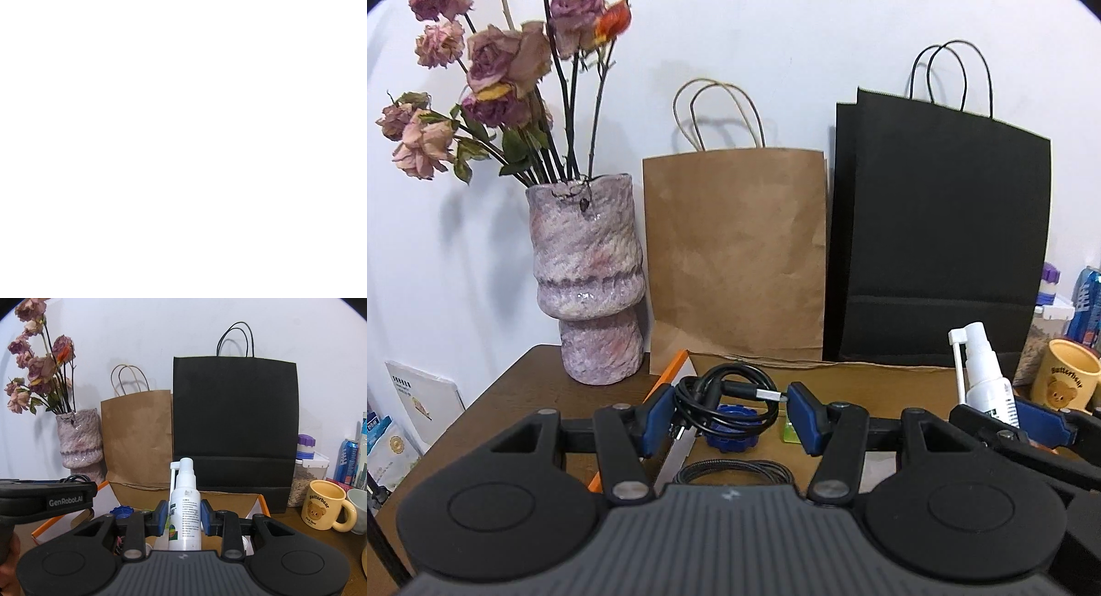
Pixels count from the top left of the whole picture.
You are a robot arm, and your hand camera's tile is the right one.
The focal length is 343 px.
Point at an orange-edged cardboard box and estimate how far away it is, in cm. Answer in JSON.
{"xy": [669, 372], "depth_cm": 29.2}
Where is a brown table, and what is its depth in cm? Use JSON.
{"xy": [504, 399], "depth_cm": 34.6}
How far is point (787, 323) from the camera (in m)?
0.367
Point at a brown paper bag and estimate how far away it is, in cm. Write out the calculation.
Pixel: (734, 257)
Edge pixels: (646, 227), (825, 221)
Size in pixels = sqrt((825 - 646)^2 + (227 - 221)^2) = 179 px
Real size: about 20.2 cm
Depth = focal length * real size / size in pixels = 343 * 20.2 / 179 = 38.7 cm
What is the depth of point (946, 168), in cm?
26.2
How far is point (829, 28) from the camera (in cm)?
30.4
